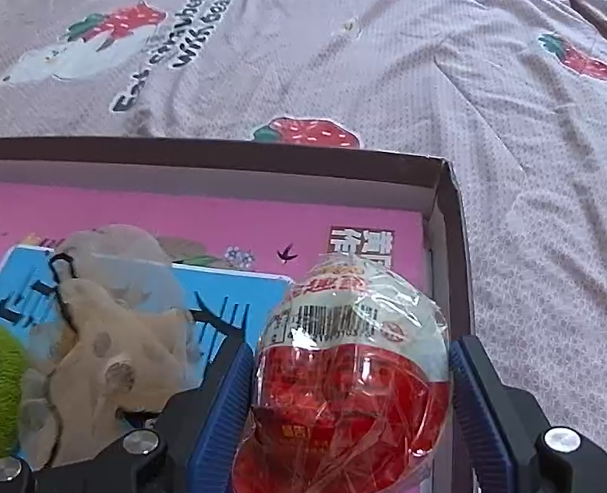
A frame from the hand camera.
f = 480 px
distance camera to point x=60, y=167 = 0.26 metres.
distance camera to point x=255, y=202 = 0.25 metres.
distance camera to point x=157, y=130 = 0.30 metres.
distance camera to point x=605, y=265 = 0.21 metres.
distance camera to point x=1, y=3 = 0.54 metres.
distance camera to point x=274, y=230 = 0.23 metres.
